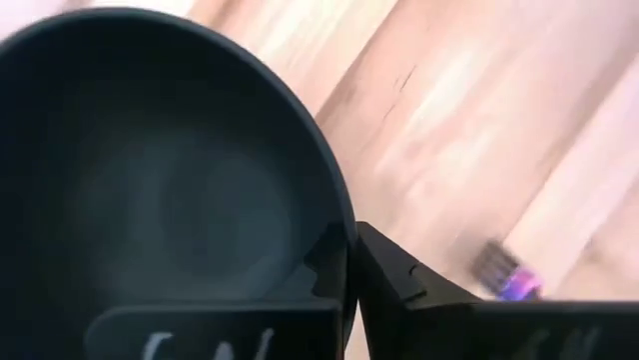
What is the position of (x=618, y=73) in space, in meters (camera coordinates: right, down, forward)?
(0.191, -0.071, 0.206)

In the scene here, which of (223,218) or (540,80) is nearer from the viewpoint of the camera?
(223,218)

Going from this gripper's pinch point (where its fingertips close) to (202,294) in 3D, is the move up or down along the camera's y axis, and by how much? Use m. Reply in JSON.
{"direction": "down", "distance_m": 0.030}

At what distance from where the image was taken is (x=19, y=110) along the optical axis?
0.361 feet

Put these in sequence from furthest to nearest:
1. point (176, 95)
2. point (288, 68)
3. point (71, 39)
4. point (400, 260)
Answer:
point (288, 68) > point (176, 95) > point (71, 39) > point (400, 260)

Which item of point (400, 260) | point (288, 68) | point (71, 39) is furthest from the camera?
point (288, 68)

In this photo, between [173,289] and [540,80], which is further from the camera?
[540,80]

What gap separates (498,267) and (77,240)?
8.98 inches

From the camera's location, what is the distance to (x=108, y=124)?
127 millimetres

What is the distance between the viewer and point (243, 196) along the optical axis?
0.14 meters

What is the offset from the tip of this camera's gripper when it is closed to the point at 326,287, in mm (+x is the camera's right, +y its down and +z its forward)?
(-9, 2, -45)

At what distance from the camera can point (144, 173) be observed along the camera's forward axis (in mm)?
137

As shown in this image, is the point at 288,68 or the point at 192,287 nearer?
the point at 192,287

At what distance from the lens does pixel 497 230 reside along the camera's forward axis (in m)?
0.20

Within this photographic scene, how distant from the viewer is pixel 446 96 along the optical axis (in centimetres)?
19.8

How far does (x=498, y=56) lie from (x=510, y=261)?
129 mm

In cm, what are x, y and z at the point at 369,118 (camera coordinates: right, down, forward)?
(2.9, -3.9, 19.5)

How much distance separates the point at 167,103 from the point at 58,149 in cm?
4.5

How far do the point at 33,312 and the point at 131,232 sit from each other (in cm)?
4.3

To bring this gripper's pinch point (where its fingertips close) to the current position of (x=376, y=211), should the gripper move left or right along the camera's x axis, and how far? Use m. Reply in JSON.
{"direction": "right", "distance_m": 0.023}

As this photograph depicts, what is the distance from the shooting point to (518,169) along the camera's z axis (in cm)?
20.3

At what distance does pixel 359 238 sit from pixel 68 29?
0.345ft

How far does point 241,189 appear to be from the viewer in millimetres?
138

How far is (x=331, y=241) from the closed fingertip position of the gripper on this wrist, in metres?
0.02

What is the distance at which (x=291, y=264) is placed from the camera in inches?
5.30

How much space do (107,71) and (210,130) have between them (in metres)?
0.04

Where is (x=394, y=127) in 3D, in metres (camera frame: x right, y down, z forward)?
(0.044, -0.034, 0.196)
